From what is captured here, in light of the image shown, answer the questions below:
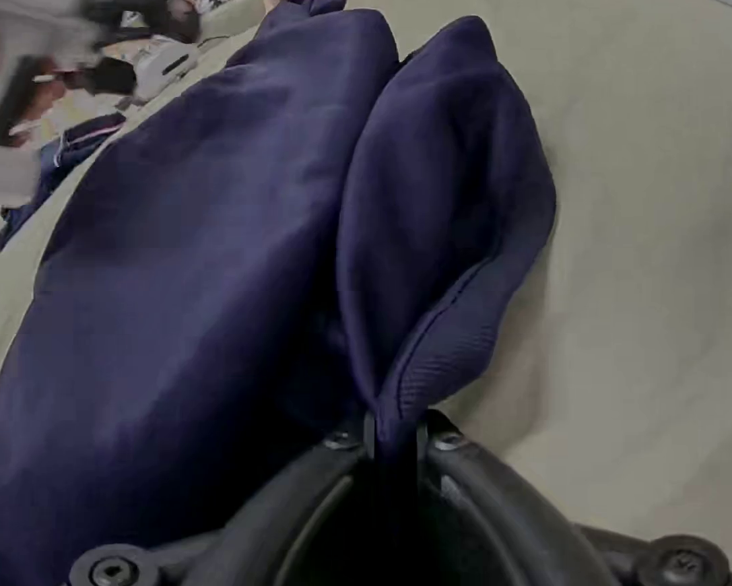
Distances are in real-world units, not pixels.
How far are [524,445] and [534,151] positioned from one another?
4.16 inches

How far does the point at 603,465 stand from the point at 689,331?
52mm

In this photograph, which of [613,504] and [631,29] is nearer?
[613,504]

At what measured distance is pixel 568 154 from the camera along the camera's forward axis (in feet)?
0.508

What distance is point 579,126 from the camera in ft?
0.533

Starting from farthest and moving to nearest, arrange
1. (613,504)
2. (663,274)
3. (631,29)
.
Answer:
(631,29) → (663,274) → (613,504)

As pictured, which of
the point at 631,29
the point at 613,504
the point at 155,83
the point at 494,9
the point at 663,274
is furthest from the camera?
the point at 155,83

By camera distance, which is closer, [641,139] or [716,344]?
[716,344]

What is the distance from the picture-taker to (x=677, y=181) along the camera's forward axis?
0.122 metres

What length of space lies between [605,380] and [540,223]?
61 mm

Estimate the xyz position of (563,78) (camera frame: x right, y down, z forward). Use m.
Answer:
(0.122, -0.131, 0.190)

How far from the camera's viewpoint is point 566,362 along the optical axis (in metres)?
0.108

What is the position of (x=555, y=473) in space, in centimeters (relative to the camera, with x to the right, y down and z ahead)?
(5.1, 5.2, 9.2)

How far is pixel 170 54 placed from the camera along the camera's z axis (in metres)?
0.618

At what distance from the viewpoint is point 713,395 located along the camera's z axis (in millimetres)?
80

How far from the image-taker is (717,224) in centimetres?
10.4

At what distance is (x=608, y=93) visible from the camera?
0.549 feet

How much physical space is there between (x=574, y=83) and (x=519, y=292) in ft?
0.508

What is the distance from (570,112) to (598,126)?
20mm

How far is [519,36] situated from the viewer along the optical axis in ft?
0.798

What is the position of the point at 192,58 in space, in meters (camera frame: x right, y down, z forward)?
(-0.384, -0.484, 0.663)

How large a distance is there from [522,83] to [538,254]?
0.142 m

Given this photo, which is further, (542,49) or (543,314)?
(542,49)
